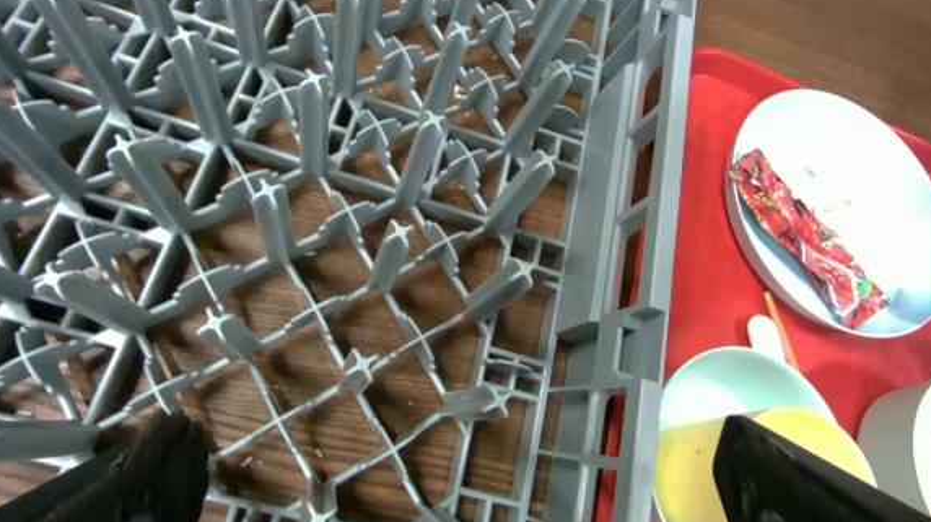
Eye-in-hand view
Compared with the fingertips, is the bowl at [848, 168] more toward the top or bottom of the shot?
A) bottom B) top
B) top
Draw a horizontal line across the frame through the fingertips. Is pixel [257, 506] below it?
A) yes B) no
A) yes
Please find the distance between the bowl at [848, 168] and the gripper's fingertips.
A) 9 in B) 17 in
B) 17 in
